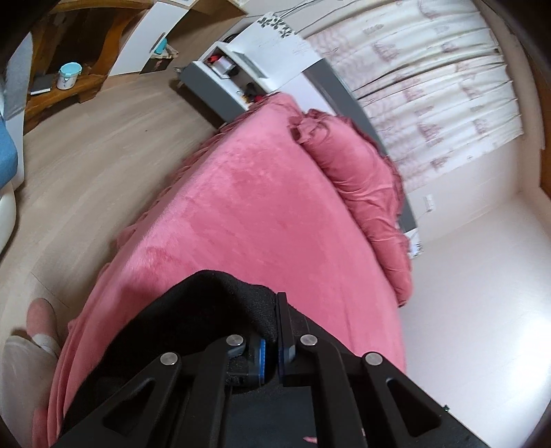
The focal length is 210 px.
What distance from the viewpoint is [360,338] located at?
1.948ft

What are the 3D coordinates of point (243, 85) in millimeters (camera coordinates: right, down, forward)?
(-183, -1035, 1144)

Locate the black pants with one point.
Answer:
[220, 310]

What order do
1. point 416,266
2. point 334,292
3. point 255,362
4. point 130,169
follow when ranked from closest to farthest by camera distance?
point 255,362 → point 334,292 → point 130,169 → point 416,266

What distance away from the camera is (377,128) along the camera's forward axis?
135.0 cm

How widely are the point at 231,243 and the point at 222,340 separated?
0.274m

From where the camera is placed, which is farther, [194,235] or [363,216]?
[363,216]

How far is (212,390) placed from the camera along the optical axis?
1.91 inches

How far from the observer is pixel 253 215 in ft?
1.364

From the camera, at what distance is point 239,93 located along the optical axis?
1.098 meters

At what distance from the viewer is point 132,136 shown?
743 millimetres

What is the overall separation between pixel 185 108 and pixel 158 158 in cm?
51.7

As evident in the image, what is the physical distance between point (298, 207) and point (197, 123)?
97.7 cm

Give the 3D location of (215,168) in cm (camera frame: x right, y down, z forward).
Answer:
(-11.0, -14.1, 39.7)

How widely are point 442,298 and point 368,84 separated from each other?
2127mm

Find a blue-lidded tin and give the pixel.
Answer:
(69, 75)

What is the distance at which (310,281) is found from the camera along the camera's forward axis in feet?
1.571

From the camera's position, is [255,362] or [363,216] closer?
[255,362]

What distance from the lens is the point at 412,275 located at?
2.054 metres
